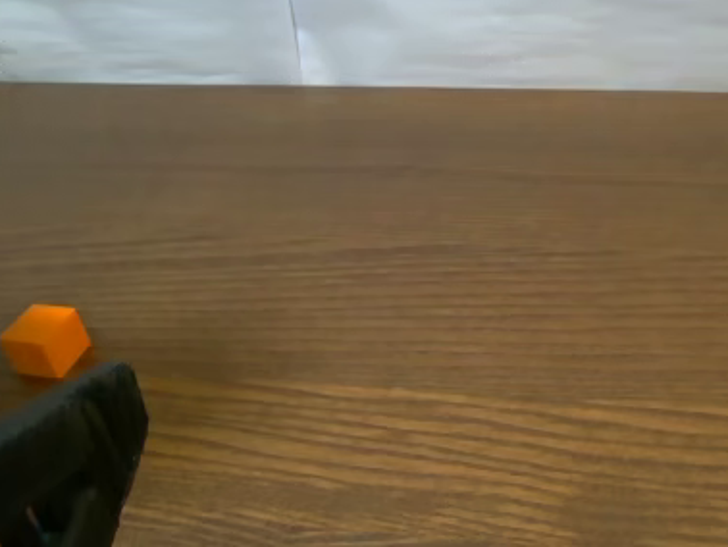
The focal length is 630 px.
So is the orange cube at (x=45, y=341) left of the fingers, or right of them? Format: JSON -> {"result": "left"}
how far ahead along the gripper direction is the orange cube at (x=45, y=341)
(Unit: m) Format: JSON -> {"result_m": 0.14}
